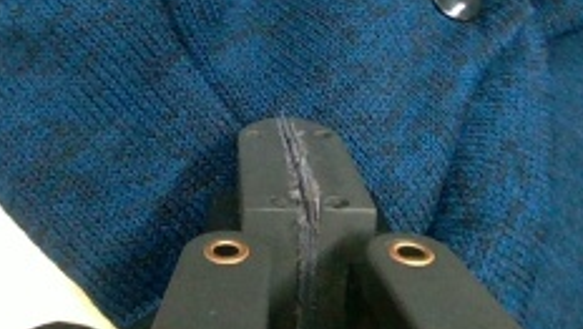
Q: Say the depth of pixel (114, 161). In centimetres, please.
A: Around 9.2 centimetres.
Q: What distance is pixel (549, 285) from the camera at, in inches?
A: 4.1 inches, roughly.
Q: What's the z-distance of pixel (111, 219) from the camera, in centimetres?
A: Depth: 9.5 centimetres.
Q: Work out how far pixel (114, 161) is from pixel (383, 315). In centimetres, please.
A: approx 5.1 centimetres
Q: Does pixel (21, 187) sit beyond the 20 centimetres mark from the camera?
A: no
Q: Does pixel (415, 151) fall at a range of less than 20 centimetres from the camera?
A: yes
